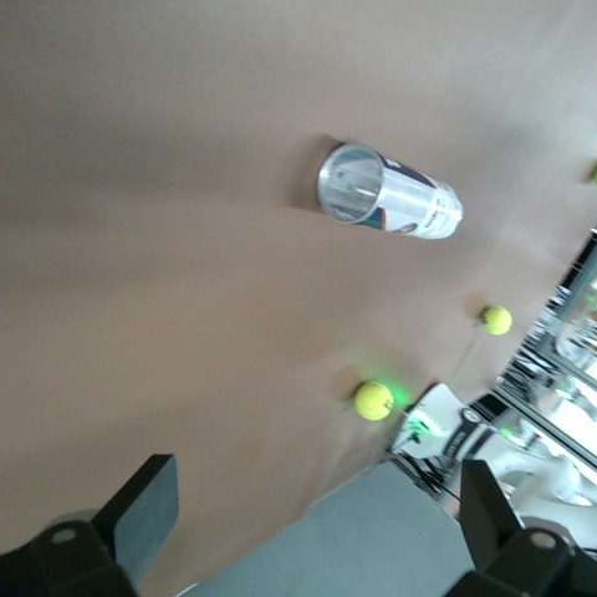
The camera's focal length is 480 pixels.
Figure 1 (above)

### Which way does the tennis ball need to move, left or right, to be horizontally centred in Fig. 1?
left

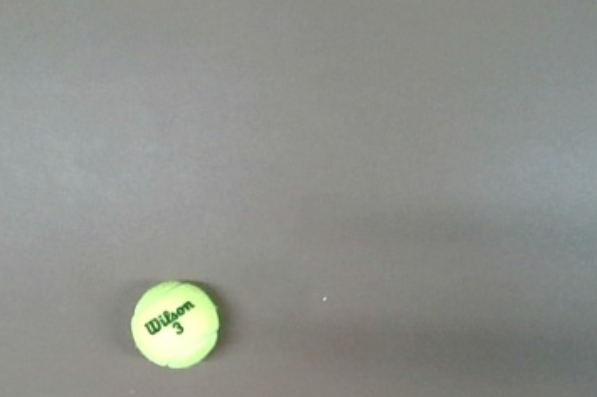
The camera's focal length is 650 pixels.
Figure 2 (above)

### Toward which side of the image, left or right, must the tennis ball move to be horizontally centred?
right

